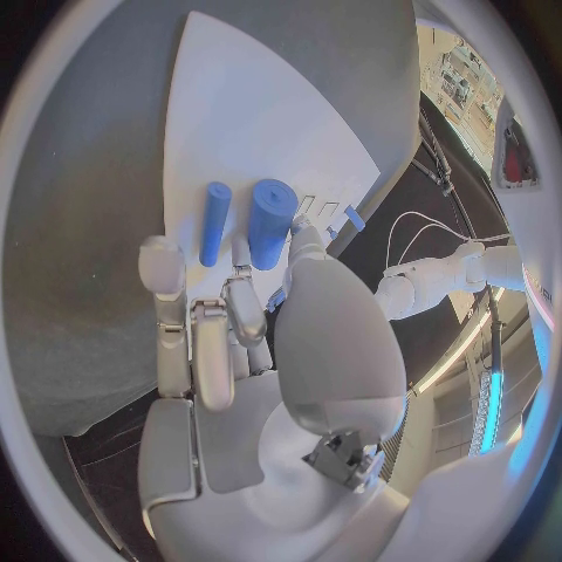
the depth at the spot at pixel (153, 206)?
In this image, the depth of the spot at pixel (153, 206) is roughly 6.9 cm.
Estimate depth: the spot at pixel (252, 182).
From where the picture was taken, the spot at pixel (252, 182) is about 10.1 cm away.
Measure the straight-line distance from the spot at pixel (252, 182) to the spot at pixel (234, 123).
The direct distance between the spot at pixel (252, 182) and the spot at pixel (234, 123) works out to 3.9 cm.
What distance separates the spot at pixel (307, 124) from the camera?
Measured from the camera, the spot at pixel (307, 124) is 9.0 cm away.
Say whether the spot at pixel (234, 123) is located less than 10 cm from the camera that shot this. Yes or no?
Yes
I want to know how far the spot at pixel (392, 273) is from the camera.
The depth at the spot at pixel (392, 273) is 35.0 cm.
